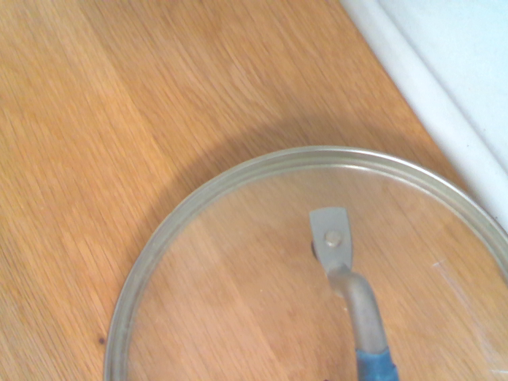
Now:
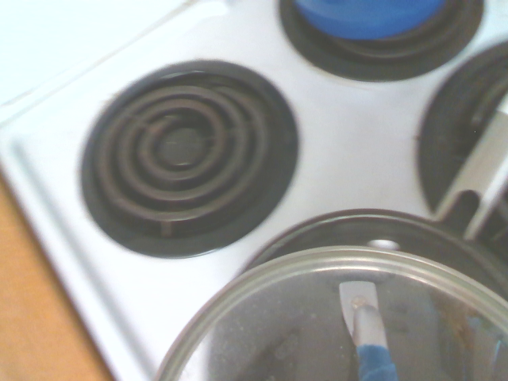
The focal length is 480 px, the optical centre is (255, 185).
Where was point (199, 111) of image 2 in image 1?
out of view
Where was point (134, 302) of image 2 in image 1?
[434, 25]
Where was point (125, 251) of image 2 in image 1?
out of view
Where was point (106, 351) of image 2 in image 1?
[403, 82]
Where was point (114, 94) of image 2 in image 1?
out of view
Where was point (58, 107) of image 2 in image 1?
out of view
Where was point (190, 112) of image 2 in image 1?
out of view
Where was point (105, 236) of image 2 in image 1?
out of view
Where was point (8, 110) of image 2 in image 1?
out of view
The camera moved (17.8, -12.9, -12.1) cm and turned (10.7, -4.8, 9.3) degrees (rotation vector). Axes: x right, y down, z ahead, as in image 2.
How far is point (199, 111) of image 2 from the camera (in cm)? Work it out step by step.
Match in image 1: out of view, so can't triangulate
Estimated depth ~ 39.8 cm
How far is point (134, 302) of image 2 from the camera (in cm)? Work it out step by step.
Match in image 1: (434, 25)
Lens distortion: small
Corrected for the turn = (434, 25) rotated by (-10.7, 4.8, -9.3) degrees = (450, 87)
Parallax in x = 450 - 134 = 316 px
Pixels from centre = 450 - 255 = 195 px
Depth = (focal length * move right - pixels from centre * move ahead) / parallax = (480 * 17.8 - 195 * (-12.1)) / 316 = (8544 - (-2359.5)) / 316 = 10903.5 / 316 = 34.5 cm
